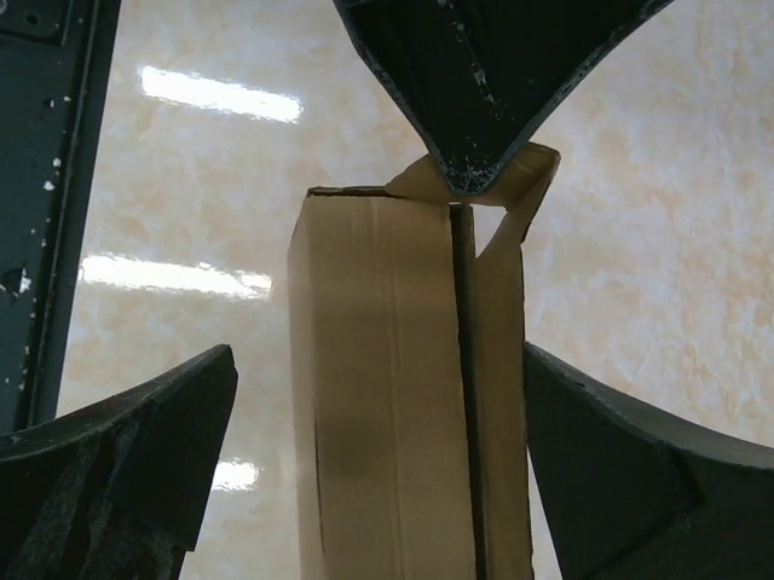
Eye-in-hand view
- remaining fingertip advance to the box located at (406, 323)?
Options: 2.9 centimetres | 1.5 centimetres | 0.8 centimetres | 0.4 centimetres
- 2.9 centimetres
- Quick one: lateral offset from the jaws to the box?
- right 1.2 centimetres
